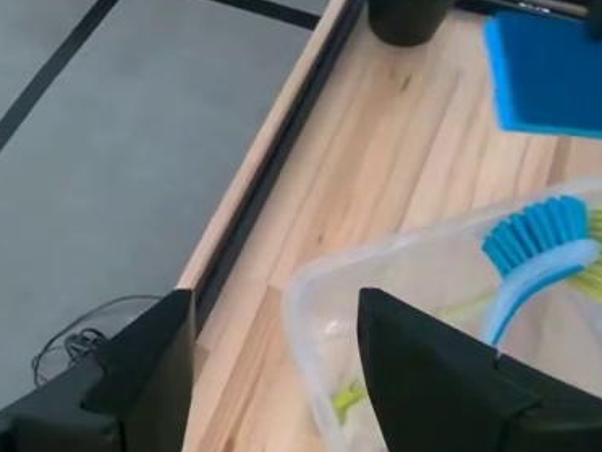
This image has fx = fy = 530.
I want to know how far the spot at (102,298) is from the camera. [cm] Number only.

133.7

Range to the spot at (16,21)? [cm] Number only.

176.2

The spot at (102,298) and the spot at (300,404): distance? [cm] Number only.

103.3

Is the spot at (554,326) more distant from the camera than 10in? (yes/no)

yes

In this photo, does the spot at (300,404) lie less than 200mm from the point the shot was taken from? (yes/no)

no

